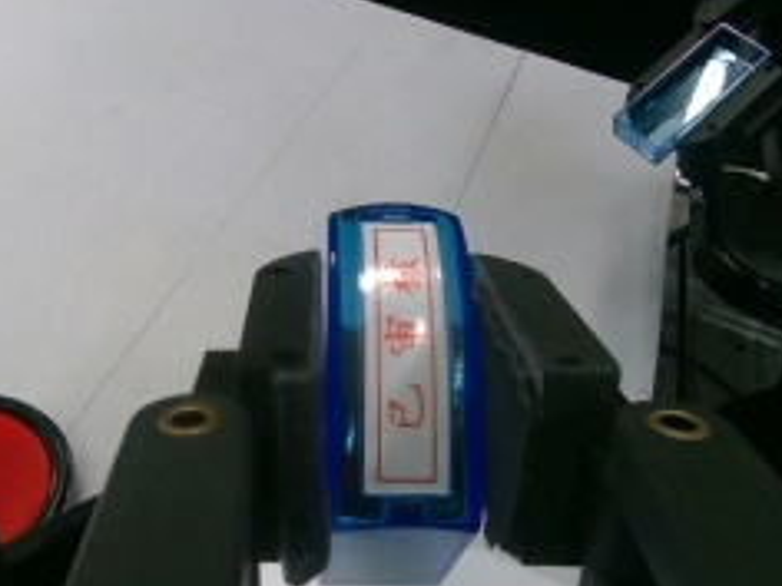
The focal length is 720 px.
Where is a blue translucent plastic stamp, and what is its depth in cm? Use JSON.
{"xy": [667, 110], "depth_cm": 25.2}
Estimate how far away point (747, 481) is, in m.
0.070
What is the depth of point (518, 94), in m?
0.427
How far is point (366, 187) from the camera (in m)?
0.354
